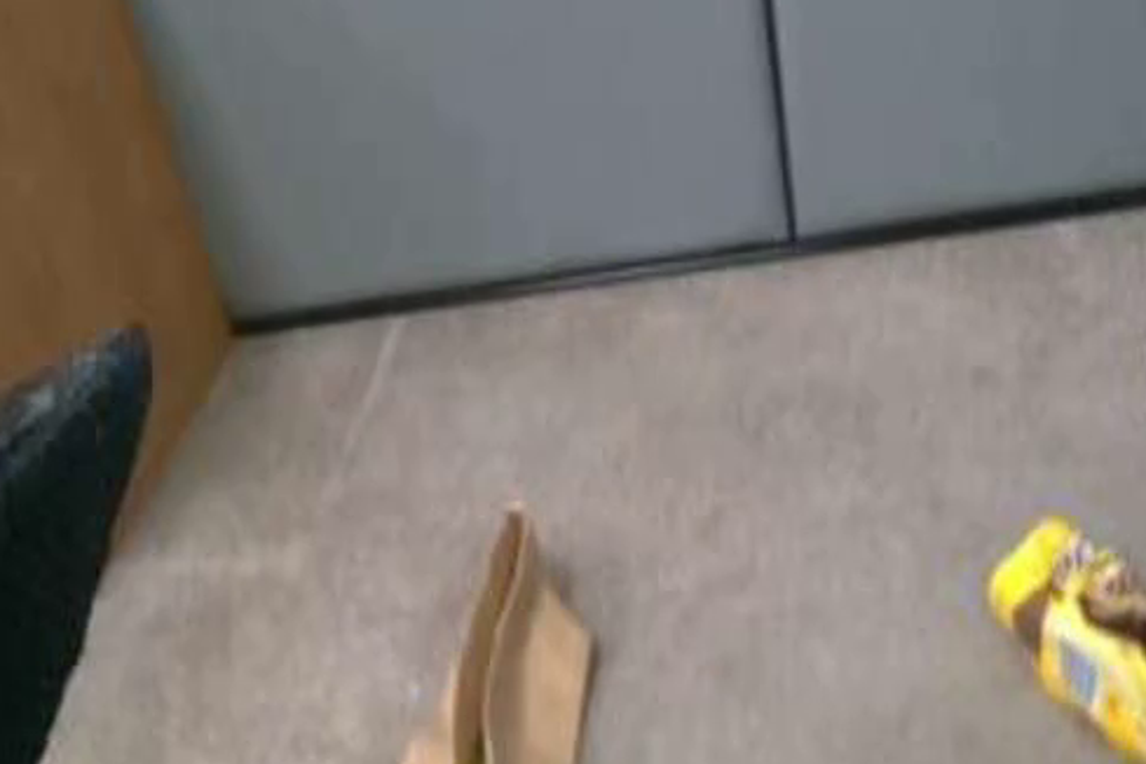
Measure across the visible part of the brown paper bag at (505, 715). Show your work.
Physical span ≈ 8.2 cm
Opposite edges: (447, 691), (578, 747)
Apparent span = sqrt((578 - 447)^2 + (747 - 691)^2) = 142 px
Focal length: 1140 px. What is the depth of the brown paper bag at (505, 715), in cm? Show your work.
Distance = focal length * physical span / apparent span = 1140 * 8.2 / 142 = 65.8 cm
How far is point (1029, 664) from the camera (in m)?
0.621
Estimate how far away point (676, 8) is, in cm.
90.5
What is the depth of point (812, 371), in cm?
85.4
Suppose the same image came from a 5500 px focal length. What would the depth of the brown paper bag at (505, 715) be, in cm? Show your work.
Distance = focal length * physical span / apparent span = 5500 * 8.2 / 142 = 317.6 cm
